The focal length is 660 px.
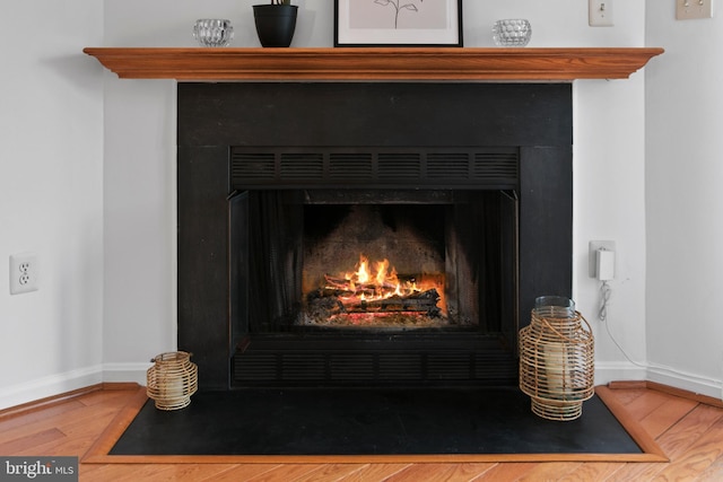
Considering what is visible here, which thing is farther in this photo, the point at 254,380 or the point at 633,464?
the point at 254,380

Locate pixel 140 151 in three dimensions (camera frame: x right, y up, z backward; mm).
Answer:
(-788, 319, -2344)

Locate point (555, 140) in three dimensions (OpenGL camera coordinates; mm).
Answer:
(684, 355, -2318)

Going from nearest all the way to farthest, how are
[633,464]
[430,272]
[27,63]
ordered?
[633,464] < [27,63] < [430,272]

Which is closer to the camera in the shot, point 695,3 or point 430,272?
point 695,3

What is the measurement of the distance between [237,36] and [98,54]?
1.55ft

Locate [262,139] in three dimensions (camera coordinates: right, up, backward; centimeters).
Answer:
(-35, 36, -230)

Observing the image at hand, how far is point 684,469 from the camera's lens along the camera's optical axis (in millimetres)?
1767

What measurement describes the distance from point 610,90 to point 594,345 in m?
0.92

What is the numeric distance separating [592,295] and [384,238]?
0.81 m

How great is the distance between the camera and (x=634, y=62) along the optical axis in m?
2.17

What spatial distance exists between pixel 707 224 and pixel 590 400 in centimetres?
72

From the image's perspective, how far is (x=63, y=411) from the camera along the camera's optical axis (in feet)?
7.20

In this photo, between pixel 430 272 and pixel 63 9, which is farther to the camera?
pixel 430 272

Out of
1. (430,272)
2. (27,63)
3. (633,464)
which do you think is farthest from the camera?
(430,272)

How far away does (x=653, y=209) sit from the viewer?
2354 mm

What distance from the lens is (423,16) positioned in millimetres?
2270

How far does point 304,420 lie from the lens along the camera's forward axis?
208 centimetres

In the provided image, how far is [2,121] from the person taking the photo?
2082 mm

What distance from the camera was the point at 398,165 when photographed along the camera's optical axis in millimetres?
2307

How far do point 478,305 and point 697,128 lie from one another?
990 mm

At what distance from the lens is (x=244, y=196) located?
2479mm

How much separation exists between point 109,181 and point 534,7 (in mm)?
1635
